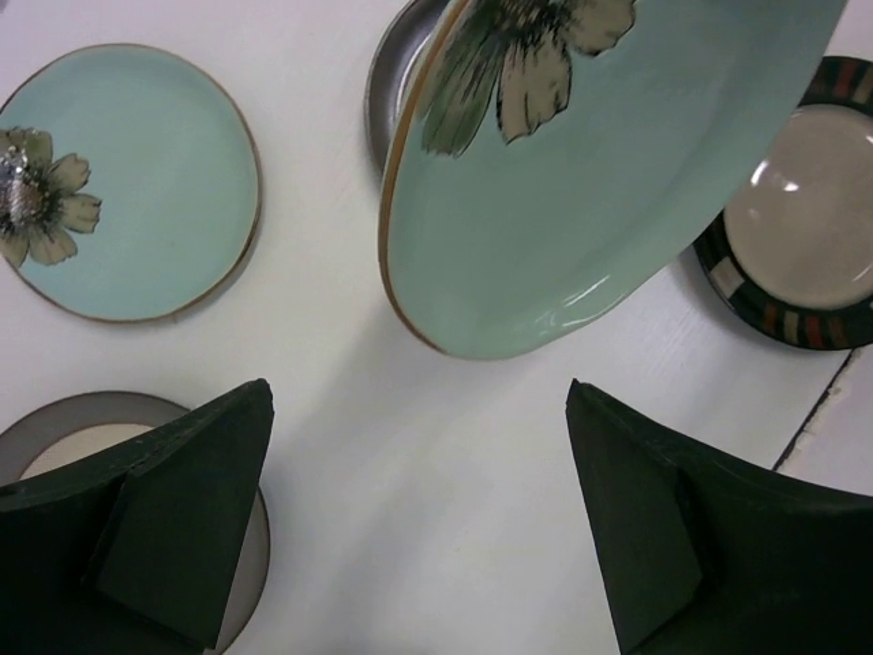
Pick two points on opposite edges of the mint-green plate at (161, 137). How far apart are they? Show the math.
Real size ~ 20.6 cm
Edge pixels: (117, 46), (150, 318)
Size in pixels = sqrt((150 - 117)**2 + (318 - 46)**2) = 274 px
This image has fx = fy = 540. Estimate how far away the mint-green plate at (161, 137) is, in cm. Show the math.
Distance from the camera = focal length * real size / size in pixels = 540 * 20.6 / 274 = 40.6 cm
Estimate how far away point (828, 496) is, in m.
0.07
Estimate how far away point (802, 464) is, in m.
0.43
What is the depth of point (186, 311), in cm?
40.6
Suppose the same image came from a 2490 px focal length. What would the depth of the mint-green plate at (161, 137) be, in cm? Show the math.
Distance from the camera = focal length * real size / size in pixels = 2490 * 20.6 / 274 = 187.2 cm
